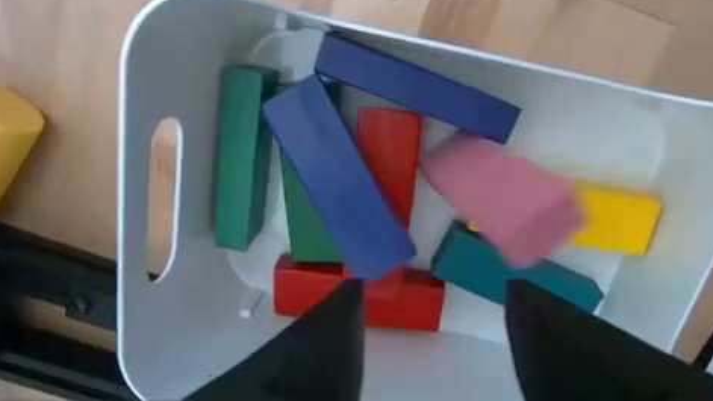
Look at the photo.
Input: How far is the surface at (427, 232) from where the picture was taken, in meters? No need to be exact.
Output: 0.22 m
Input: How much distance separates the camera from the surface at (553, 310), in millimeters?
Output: 81 mm
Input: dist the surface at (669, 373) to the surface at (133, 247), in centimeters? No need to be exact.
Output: 15 cm
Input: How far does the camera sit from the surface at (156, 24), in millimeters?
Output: 134 mm
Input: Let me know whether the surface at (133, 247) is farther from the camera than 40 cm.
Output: No
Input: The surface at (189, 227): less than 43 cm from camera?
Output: Yes
